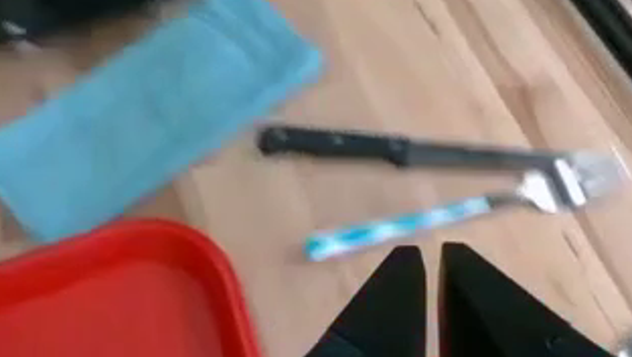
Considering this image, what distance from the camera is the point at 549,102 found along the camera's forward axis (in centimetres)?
46.0

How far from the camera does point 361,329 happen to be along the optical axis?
0.242ft

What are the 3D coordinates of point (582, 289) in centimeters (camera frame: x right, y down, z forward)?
(16.1, 6.7, 38.9)

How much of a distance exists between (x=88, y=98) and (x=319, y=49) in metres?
0.172

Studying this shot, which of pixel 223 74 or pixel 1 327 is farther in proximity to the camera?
pixel 223 74

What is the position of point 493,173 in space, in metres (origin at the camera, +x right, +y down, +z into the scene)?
(0.119, -0.004, 0.434)

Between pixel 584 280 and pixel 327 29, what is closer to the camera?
pixel 584 280

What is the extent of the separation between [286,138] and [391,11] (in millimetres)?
146

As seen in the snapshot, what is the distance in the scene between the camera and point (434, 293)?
14.12 inches

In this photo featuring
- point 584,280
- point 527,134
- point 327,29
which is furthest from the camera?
point 327,29

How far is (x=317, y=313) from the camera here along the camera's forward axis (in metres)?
0.399

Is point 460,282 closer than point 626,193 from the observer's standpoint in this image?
Yes

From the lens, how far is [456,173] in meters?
0.437

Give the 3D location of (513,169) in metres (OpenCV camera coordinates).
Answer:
(0.133, -0.006, 0.434)

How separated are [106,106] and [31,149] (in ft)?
0.189

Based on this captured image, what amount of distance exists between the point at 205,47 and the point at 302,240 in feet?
0.573

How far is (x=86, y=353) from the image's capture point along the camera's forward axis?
0.396 m

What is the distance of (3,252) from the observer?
1.440 feet

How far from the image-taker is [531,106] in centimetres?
45.9

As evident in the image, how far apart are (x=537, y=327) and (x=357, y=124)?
39.5 centimetres

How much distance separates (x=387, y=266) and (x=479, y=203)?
346mm

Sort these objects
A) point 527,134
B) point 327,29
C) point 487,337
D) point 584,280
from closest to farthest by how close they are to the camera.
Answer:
point 487,337 → point 584,280 → point 527,134 → point 327,29

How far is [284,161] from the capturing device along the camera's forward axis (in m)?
0.454
